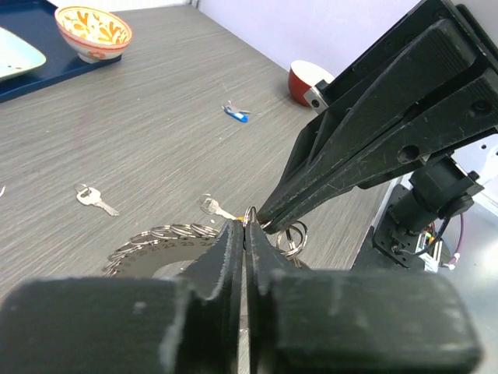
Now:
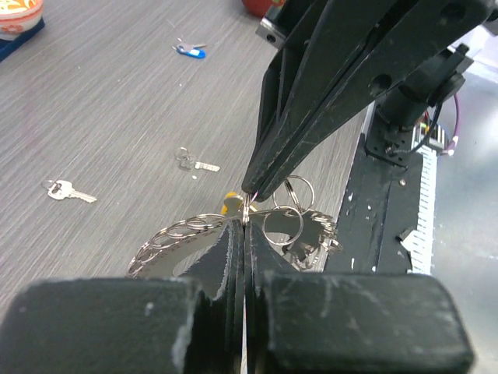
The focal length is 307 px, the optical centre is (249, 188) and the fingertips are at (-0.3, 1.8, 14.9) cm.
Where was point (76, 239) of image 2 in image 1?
[88, 246]
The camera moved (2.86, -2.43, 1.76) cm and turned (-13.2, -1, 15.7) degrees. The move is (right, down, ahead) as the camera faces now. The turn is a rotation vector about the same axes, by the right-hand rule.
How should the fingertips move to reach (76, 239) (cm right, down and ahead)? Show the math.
Same point in image 1: (88, 246)
Lens distortion: small
With the camera's turn undone = (88, 246) rotated by (13.2, 1, -15.7) degrees = (111, 214)
Shift in x = 111 - 76 = 35 px
Pixels from centre = 111 - 249 = -138 px
Depth = (focal length * move right - pixels from centre * move ahead) / shift = (307 * 2.86 - (-138) * 1.76) / 35 = (878.02 - (-242.88)) / 35 = 1120.9 / 35 = 32.0 cm
Right of the camera ~ -18.3 cm
Down from the camera ~ 5.4 cm
From the fingertips = (right, down, depth) - fingertips = (-18.3, 5.4, 32.0) - (-0.3, 1.8, 14.9) = (-18.0, 3.6, 17.1) cm
Is that point where the fingertips would close? no
